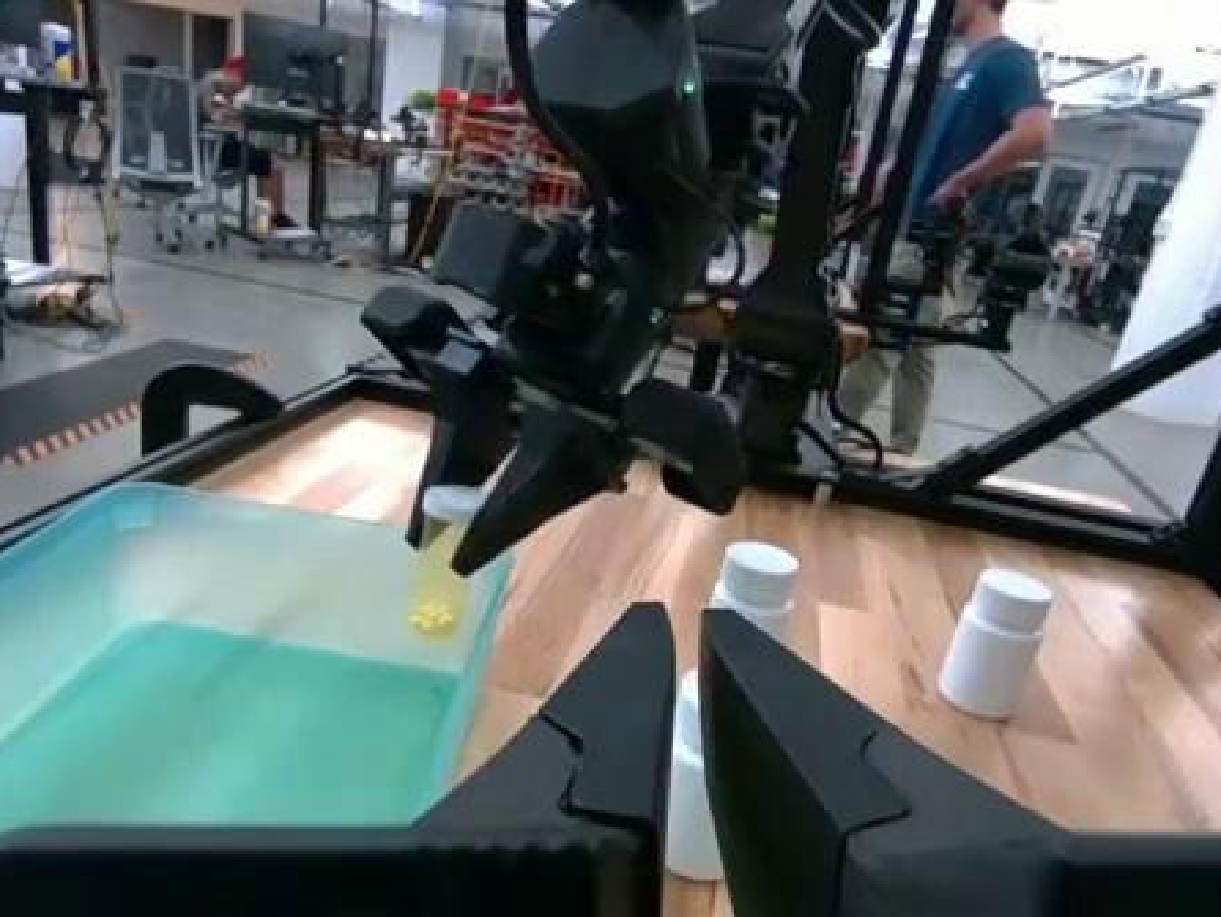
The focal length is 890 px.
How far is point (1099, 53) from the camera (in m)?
4.117
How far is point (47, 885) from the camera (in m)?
0.035
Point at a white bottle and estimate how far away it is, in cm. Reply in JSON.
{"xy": [997, 641], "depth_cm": 45.4}
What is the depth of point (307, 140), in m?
5.169
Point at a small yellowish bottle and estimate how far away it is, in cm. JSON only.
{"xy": [450, 502], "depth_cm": 37.5}
